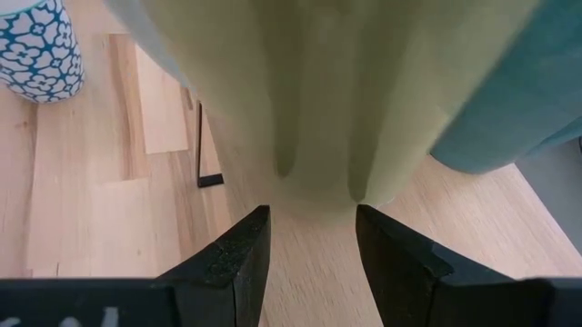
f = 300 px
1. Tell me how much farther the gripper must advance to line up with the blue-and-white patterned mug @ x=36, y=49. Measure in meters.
0.159 m
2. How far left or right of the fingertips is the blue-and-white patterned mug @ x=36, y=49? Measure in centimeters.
left by 21.5 cm
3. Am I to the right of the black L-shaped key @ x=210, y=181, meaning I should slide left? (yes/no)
yes
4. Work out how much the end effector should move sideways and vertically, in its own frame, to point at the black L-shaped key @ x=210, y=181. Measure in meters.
left by 0.089 m / down by 0.064 m
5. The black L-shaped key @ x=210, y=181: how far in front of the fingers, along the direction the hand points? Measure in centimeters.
17.6 cm
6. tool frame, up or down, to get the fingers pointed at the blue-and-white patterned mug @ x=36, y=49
up
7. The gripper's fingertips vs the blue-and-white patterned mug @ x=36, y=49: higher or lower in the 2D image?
lower
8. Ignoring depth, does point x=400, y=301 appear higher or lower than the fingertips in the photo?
lower
